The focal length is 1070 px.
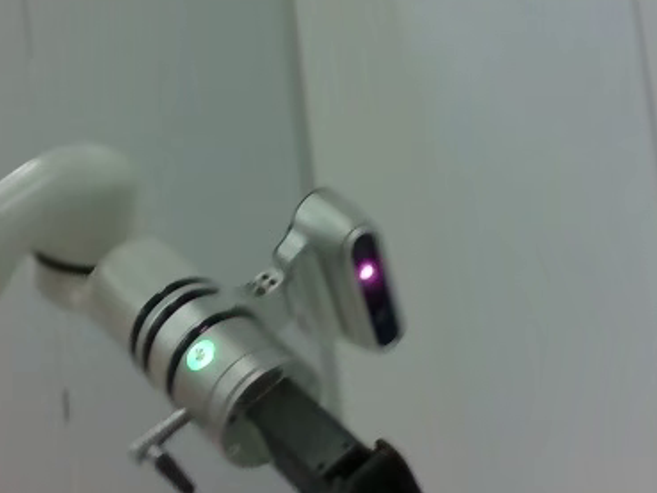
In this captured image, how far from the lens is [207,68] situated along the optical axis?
5.114 ft

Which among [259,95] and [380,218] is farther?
[259,95]

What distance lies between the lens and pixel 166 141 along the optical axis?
5.077 feet

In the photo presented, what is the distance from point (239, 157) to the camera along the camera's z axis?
156.2 cm

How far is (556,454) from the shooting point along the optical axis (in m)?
0.990

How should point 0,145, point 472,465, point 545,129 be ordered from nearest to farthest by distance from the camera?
point 545,129, point 472,465, point 0,145

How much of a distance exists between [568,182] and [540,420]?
0.764ft

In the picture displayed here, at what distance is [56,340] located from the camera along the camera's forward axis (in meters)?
1.522

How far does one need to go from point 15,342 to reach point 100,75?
0.397m

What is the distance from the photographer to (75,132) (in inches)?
60.27

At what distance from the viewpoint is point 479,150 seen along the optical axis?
1045 mm

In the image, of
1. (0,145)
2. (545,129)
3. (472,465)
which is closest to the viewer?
(545,129)

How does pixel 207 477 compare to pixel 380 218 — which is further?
pixel 207 477

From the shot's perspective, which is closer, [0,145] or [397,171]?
[397,171]

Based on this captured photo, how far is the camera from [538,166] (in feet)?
3.137

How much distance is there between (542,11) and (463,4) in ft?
0.439

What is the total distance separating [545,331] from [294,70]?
72.9 cm

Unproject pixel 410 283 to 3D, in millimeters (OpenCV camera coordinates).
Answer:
(94, 43, 1236)

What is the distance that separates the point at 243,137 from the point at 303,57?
0.146 metres

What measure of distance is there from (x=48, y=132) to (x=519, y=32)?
80.4 centimetres

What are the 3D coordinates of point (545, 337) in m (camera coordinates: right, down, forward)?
(0.195, 0.081, 0.979)

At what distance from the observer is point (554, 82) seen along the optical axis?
917 millimetres

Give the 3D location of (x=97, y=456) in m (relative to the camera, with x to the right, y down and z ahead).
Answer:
(-0.325, 0.295, 1.528)
